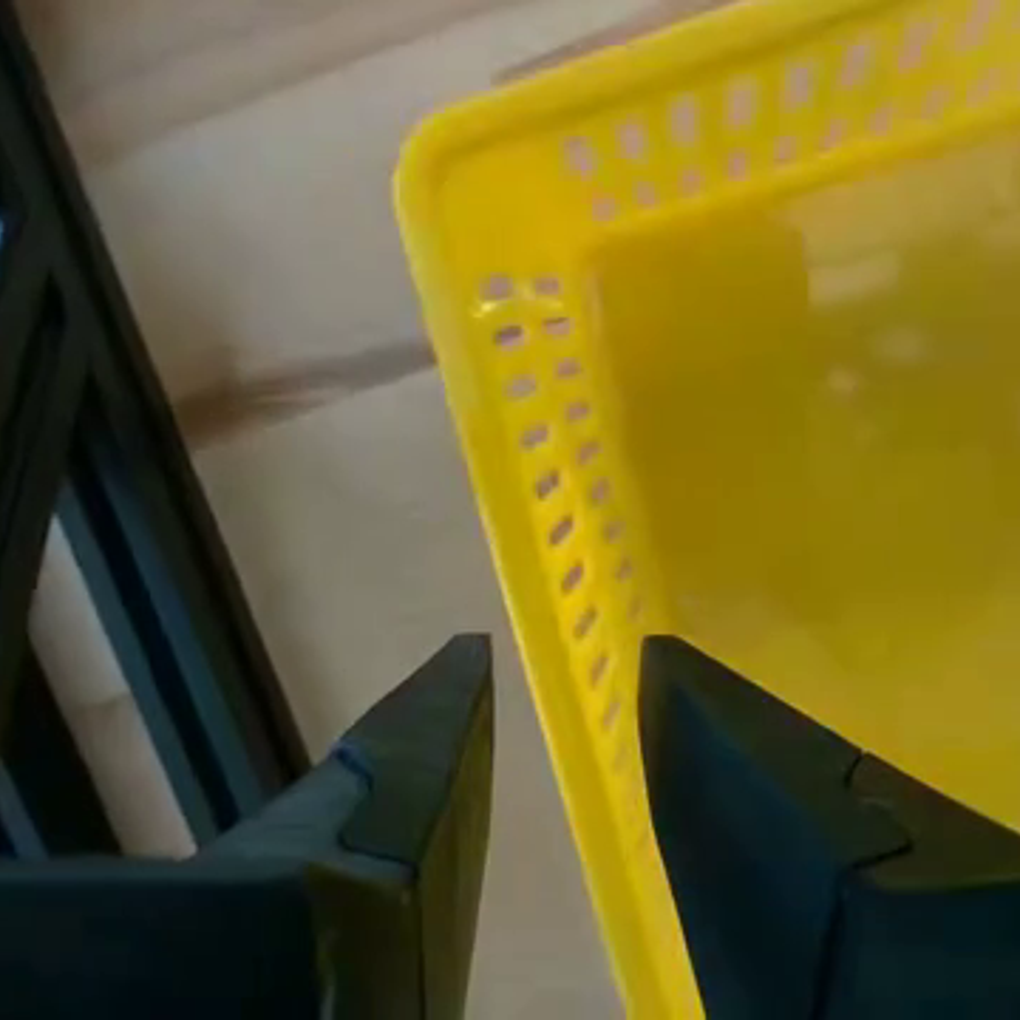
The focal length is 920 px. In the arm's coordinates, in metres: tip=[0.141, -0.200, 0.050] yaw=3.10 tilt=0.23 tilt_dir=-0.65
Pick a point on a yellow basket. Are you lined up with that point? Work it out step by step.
Yellow basket: at (908, 279)
Going straight down, the gripper lands at: (603, 604)
Gap right in the image ≈ 0.050 m
Gap up in the image ≈ 0.048 m
Image right, in the arm's axes = (cos(yaw), sin(yaw)) = (cos(3.10), sin(3.10)) = (-0.999, 0.042)
Image up, in the arm's axes = (-sin(yaw), cos(yaw)) = (-0.042, -0.999)
Move = gap right · image right + gap up · image up = 0.050 · (-0.999, 0.042) + 0.048 · (-0.042, -0.999) = (-0.052, -0.046) m
Goal = tip + move = (0.141, -0.200) + (-0.052, -0.046) = (0.089, -0.246) m
Length of the move = √((-0.052)² + (-0.046)²) = 0.069 m
Lined up (within 0.02 m)? 0.069 ≥ 0.02, so no
